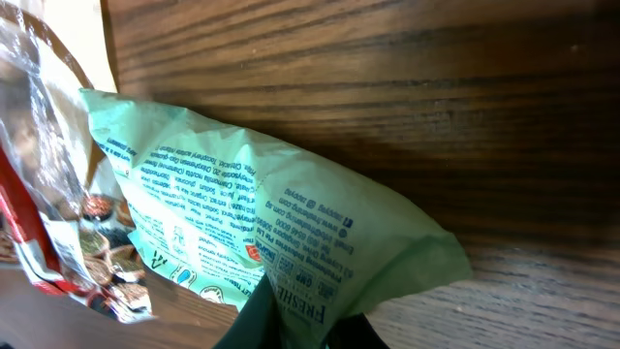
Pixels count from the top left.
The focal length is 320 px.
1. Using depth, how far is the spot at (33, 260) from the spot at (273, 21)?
approximately 171 mm
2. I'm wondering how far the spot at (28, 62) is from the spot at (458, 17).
approximately 159 mm
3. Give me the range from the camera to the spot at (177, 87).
approximately 119 mm
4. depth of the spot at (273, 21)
approximately 90 mm
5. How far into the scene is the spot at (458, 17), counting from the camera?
approximately 69 mm
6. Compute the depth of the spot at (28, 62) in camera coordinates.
approximately 127 mm
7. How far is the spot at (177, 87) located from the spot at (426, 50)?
approximately 89 mm
